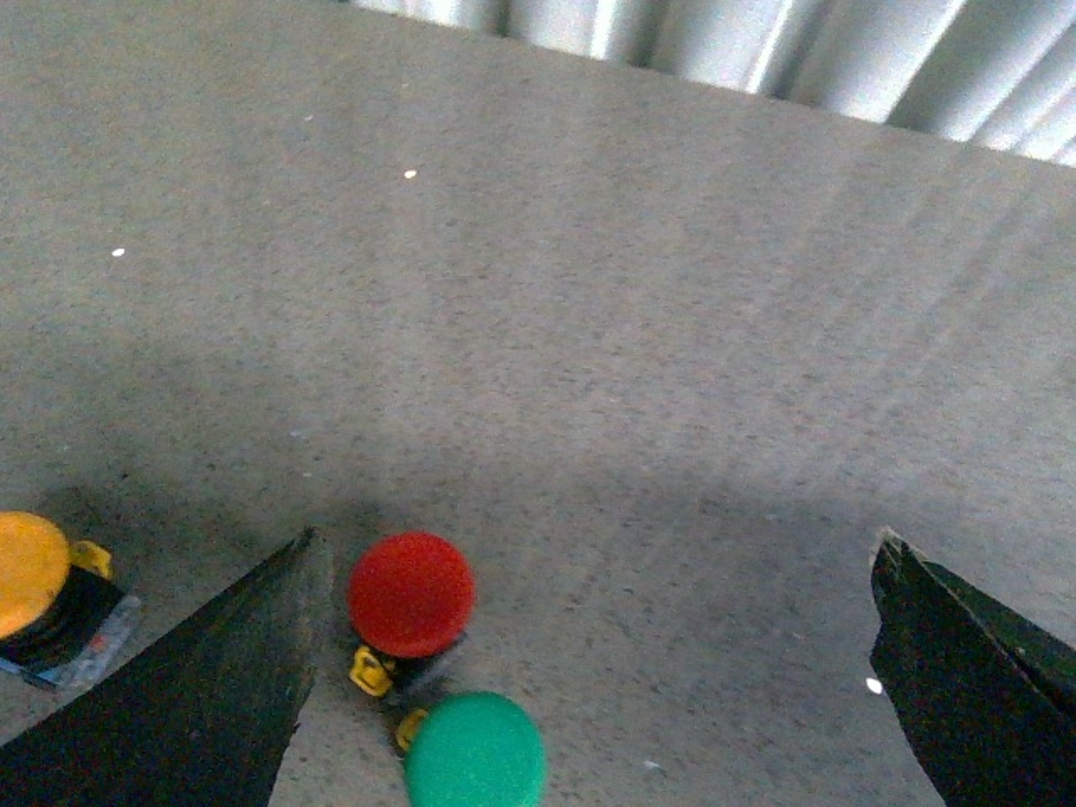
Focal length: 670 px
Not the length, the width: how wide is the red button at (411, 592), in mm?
37 millimetres
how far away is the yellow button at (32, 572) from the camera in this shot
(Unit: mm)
183 millimetres
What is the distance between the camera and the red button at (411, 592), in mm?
196 millimetres
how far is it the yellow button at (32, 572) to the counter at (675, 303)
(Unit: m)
0.322 metres
